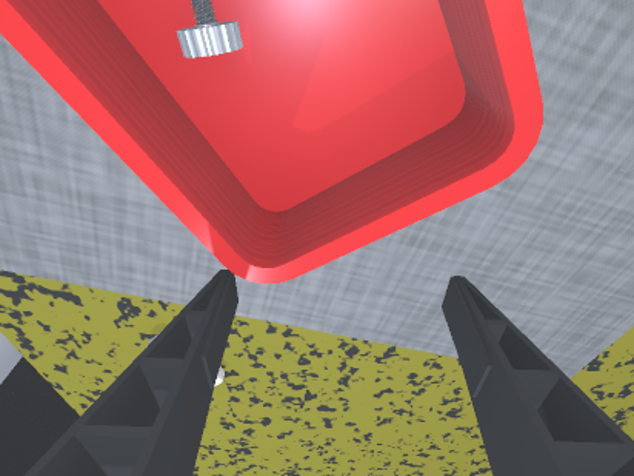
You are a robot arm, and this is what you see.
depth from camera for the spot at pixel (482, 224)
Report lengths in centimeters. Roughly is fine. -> 17
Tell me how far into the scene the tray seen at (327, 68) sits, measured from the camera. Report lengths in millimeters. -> 130
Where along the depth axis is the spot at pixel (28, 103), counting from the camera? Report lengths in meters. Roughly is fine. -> 0.14
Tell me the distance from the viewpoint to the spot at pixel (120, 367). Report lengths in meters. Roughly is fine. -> 0.23
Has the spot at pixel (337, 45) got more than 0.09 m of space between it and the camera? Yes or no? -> yes
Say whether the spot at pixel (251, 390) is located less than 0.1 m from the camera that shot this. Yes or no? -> no
